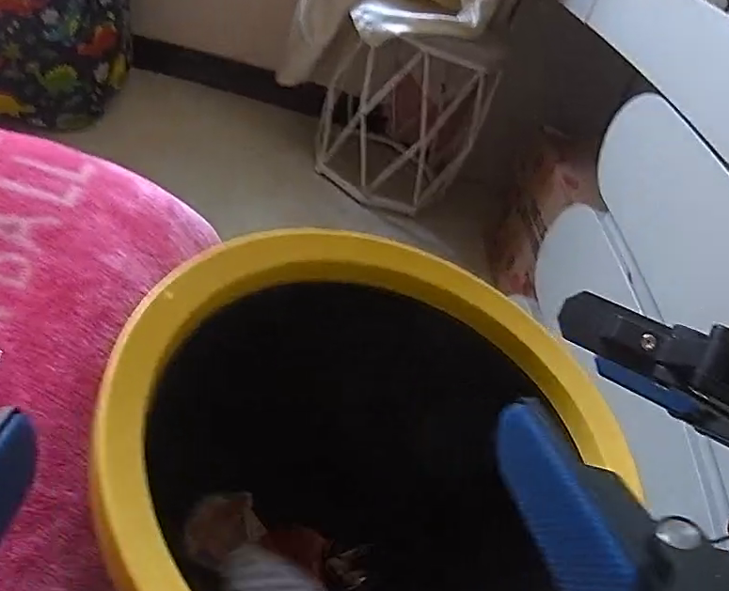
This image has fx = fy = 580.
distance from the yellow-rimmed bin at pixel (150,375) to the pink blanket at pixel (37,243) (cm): 12.0
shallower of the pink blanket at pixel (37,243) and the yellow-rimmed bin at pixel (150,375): yellow-rimmed bin
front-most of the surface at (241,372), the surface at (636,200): surface at (241,372)
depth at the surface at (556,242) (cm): 86.8
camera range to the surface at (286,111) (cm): 146.8
